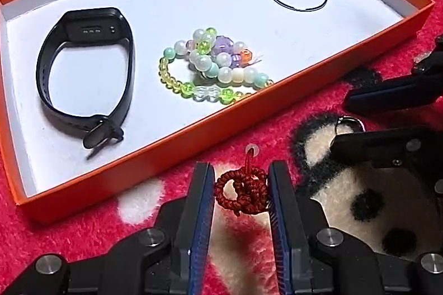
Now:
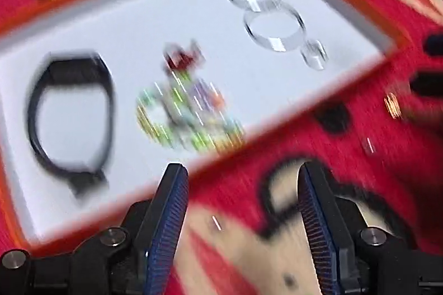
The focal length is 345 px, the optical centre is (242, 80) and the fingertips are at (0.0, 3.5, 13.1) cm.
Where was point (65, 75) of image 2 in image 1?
[82, 31]
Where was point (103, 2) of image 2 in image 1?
out of view
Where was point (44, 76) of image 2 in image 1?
[59, 33]
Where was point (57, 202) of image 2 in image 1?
[65, 158]
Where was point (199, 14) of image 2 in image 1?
out of view
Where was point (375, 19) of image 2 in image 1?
out of view
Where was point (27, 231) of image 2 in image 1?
[29, 189]
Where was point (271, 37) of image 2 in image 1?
[295, 4]
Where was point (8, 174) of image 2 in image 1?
[12, 130]
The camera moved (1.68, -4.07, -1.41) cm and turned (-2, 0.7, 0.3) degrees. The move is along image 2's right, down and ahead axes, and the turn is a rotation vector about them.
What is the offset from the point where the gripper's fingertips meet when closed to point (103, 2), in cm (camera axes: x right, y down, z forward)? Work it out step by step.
In image 1: out of view, so can't triangulate
Estimated depth ≈ 31.8 cm
Right of the camera ≈ -13.8 cm
Down from the camera ≈ -7.8 cm
From the fingertips = (right, down, depth) - fingertips = (-13.8, -7.8, 31.8) - (0.0, 3.5, 13.1) = (-13.8, -11.3, 18.7) cm
Between the fingers? no
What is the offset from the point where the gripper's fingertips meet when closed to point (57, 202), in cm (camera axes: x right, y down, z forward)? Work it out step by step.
In image 1: (65, 158)
Lens distortion: too large to triangulate
Estimated depth ≈ 20.0 cm
Right of the camera ≈ -12.6 cm
Down from the camera ≈ 8.3 cm
From the fingertips = (right, down, depth) - fingertips = (-12.6, 8.3, 20.0) - (0.0, 3.5, 13.1) = (-12.6, 4.8, 6.9) cm
Between the fingers? no
